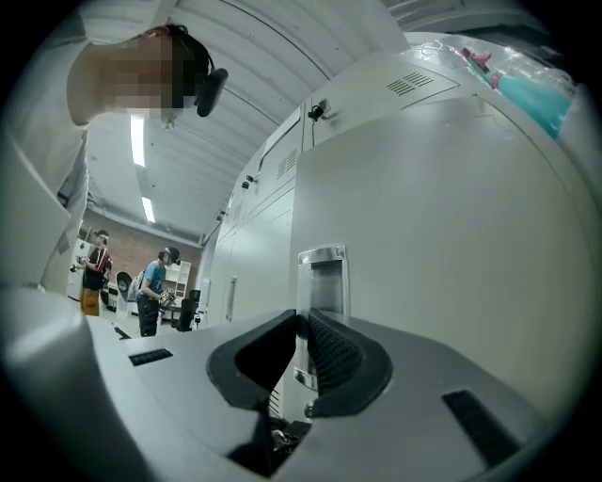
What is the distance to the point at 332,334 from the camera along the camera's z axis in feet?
0.23

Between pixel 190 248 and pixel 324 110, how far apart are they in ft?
17.16

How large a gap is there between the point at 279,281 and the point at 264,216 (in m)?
0.16

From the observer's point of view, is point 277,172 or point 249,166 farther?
point 249,166

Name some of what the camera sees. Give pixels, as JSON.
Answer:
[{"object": "white metal locker door", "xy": [452, 234]}]

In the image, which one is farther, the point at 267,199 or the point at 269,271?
the point at 267,199

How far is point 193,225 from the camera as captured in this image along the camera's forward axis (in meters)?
3.62

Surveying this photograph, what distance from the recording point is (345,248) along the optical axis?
4.41 inches

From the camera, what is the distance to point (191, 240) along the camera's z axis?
157.41 inches

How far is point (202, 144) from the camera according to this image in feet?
4.90

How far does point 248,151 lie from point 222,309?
200.2 centimetres

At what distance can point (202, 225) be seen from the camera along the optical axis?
11.954ft

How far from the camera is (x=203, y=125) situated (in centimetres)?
125.1

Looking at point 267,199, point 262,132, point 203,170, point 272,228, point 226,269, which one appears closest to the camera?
point 272,228

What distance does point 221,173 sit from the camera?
79.69 inches

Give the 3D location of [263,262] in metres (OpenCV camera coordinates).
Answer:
(-0.065, 0.038, 0.243)

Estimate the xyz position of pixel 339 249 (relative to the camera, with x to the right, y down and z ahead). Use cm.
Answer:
(3.1, 0.7, 11.3)

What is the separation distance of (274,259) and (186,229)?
5129 mm
